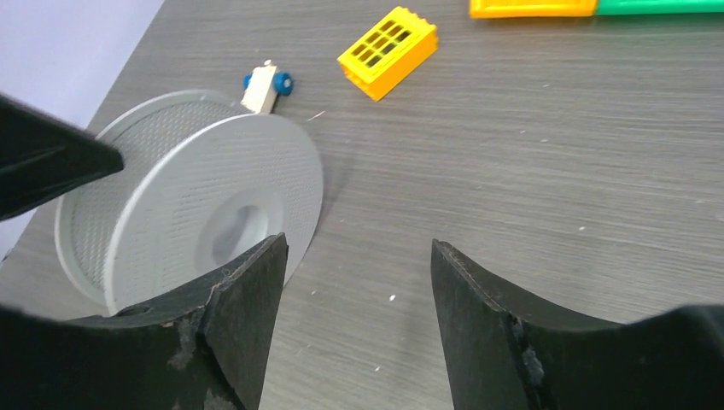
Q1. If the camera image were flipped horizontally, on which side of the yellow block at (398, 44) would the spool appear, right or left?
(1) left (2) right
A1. 2

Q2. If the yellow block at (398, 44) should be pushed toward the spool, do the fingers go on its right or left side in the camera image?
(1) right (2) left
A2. 1

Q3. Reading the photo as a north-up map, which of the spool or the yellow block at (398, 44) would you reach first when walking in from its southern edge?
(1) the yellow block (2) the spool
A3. 2

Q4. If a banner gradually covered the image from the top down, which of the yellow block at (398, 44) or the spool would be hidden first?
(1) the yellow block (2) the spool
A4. 1

